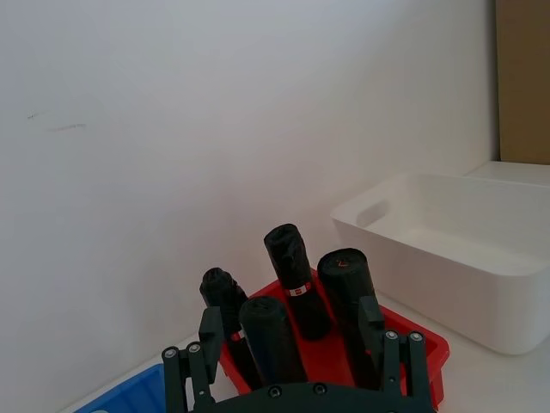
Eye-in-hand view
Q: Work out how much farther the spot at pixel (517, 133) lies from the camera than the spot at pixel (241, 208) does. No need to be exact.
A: About 0.22 m
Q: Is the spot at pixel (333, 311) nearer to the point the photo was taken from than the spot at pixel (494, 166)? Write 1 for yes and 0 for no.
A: 1
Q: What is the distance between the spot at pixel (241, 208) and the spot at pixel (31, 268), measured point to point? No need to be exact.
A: About 0.29 m
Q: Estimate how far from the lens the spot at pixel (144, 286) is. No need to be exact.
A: About 0.49 m
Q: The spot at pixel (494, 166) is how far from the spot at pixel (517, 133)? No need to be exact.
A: About 0.09 m
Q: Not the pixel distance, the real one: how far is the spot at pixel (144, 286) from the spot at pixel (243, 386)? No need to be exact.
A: About 0.23 m
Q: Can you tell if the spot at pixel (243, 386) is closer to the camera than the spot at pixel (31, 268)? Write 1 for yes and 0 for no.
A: 1
